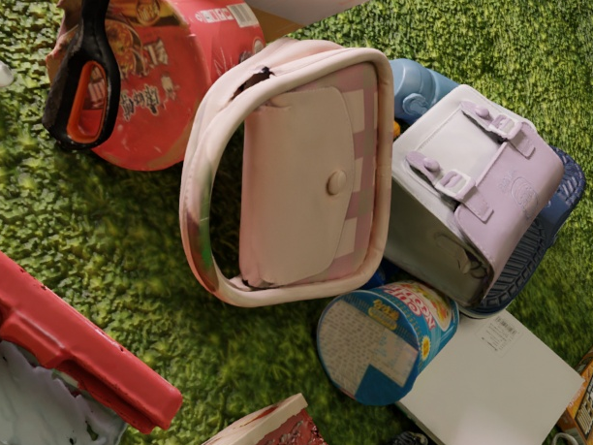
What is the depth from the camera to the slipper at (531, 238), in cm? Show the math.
Edges: (574, 159), (485, 317)
True span parallel to the image plane ~ 19.1 cm
Span in the image = sqrt((574 - 485)**2 + (317 - 159)**2) = 181 px
Focal length ~ 890 px
Distance from the camera = focal length * true span / span in the image = 890 * 19.1 / 181 = 93.9 cm
